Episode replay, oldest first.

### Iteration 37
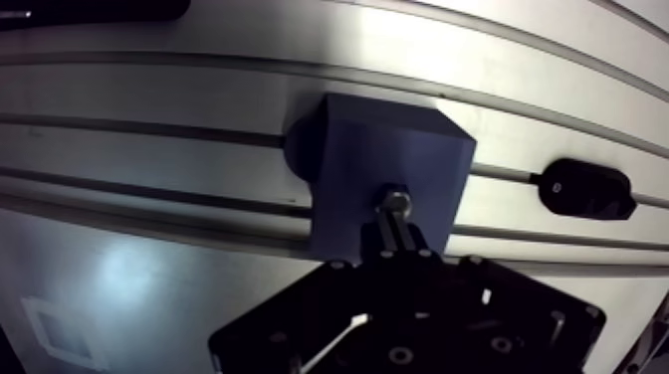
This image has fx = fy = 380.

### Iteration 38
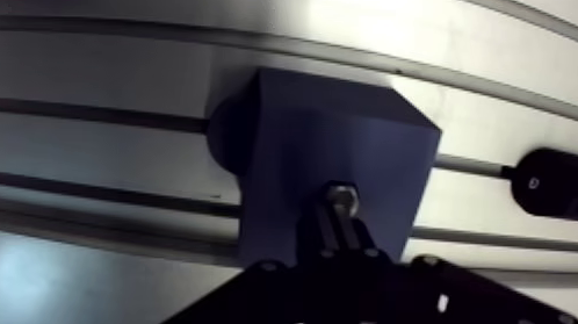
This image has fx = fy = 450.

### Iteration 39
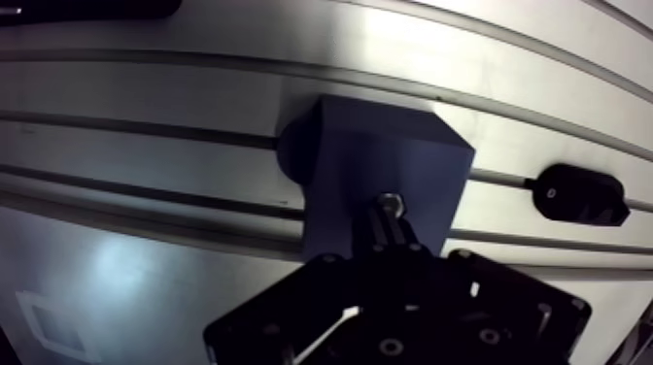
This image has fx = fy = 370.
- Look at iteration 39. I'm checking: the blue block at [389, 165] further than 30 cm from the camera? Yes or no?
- no
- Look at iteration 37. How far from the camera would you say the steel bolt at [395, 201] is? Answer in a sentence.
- The steel bolt at [395, 201] is at a depth of 18.2 cm.
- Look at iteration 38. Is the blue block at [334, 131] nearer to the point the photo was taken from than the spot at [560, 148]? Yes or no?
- yes
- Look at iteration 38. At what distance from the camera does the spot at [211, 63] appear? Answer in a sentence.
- Looking through the camera, the spot at [211, 63] is about 22.6 cm away.
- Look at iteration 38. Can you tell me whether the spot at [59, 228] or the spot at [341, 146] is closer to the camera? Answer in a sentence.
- Of the spot at [59, 228] and the spot at [341, 146], the shallower in depth is the spot at [341, 146].
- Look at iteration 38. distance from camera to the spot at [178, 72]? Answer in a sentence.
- The z-distance from the camera to the spot at [178, 72] is 22.6 cm.
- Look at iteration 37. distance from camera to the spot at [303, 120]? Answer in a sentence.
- The spot at [303, 120] appears at a camera distance of 24.1 cm.
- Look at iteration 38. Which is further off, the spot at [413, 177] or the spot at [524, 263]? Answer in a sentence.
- Of the spot at [413, 177] and the spot at [524, 263], the more distant from the viewpoint is the spot at [524, 263].
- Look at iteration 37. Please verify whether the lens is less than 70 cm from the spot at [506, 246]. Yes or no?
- yes
